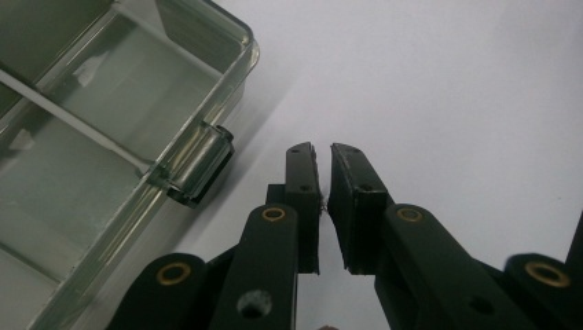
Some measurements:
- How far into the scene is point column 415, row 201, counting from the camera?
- 5.4 inches.
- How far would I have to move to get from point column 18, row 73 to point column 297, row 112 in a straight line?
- 4.1 inches.
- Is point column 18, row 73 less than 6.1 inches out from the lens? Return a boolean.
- True
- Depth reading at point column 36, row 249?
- 4.1 inches.
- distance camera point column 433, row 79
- 5.9 inches.
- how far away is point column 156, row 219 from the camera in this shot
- 4.4 inches.
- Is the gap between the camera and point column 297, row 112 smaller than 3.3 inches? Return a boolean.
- False
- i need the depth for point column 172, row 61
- 4.9 inches.
